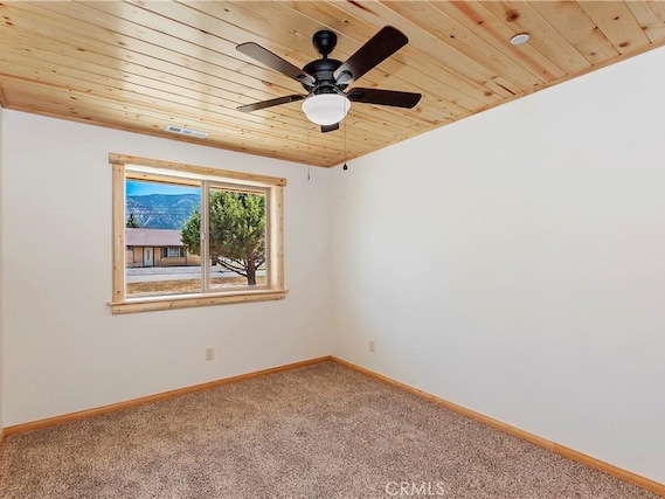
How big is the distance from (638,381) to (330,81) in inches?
93.0

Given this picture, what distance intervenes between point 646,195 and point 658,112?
45 centimetres

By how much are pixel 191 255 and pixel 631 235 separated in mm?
3482

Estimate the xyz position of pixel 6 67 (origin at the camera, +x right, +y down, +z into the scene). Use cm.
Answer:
(-190, -106, 196)

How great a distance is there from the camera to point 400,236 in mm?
3467

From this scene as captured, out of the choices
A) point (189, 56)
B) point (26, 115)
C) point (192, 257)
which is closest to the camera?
point (189, 56)

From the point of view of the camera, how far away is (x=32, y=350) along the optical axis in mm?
2561

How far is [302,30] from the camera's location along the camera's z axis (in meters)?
1.72

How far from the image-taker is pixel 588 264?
2.25 m

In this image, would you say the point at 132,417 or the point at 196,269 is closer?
the point at 132,417

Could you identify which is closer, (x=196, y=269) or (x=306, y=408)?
(x=306, y=408)

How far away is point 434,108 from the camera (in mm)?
2700

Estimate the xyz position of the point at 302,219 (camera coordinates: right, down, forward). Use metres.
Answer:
(-0.37, -0.36, 4.14)

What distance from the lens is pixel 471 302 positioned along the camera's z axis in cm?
287

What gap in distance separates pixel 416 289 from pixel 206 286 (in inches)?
82.8

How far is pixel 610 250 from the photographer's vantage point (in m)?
2.16

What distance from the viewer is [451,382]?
3.01m

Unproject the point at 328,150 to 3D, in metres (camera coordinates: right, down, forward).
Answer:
(-0.04, -1.04, 3.66)

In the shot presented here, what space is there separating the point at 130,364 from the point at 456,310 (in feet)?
9.29

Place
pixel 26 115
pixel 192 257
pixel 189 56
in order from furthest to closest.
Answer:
pixel 192 257 > pixel 26 115 > pixel 189 56

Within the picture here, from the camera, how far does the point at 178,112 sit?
2645mm

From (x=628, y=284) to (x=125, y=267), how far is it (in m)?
3.70

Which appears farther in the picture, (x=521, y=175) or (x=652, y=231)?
(x=521, y=175)
